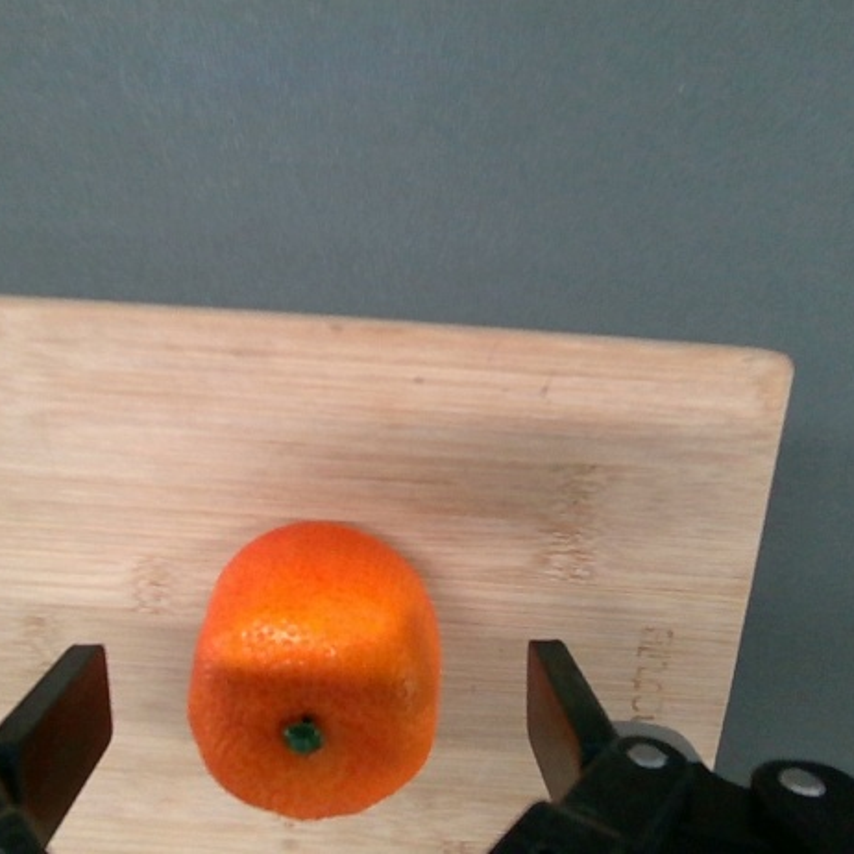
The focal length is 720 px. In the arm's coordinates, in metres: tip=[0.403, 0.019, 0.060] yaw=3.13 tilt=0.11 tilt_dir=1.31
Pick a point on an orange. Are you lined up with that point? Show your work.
Orange: pixel (317, 692)
Going straight down, the gripper lands at: (321, 689)
Offset right in the picture ≈ -0.001 m
Offset up in the picture ≈ 0.000 m
Picture right, in the arm's axes = (cos(yaw), sin(yaw)) = (cos(3.13), sin(3.13)) = (-1.000, 0.012)
Picture up, in the arm's axes = (-sin(yaw), cos(yaw)) = (-0.012, -1.000)
Move = offset right × picture right + offset up × picture up = -0.001 × (-1.000, 0.012) + 0.000 × (-0.012, -1.000) = (0.001, 0.000) m
New position = tip + move = (0.403, 0.019) + (0.001, 0.000) = (0.404, 0.019) m
Length of the move = √(0.001² + 0.000²) = 0.001 m
Lined up (within 0.02 m)? 0.001 < 0.02, so yes
